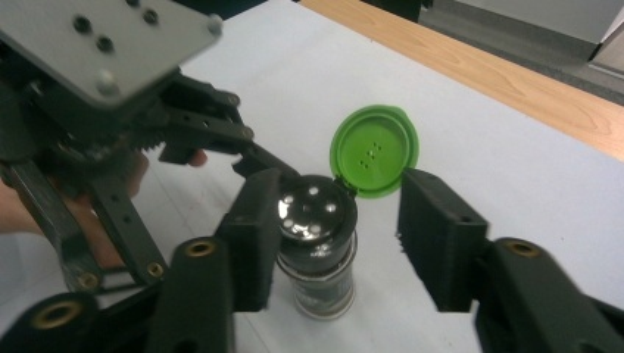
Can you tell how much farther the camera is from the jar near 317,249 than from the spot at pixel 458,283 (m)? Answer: 0.053
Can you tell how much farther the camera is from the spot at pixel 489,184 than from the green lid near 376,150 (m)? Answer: 0.115
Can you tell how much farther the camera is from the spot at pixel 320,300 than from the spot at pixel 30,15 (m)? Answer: 0.096
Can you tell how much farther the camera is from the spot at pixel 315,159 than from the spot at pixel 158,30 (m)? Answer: 0.187
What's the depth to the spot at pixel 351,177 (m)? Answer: 0.143
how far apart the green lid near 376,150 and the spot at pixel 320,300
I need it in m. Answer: 0.090
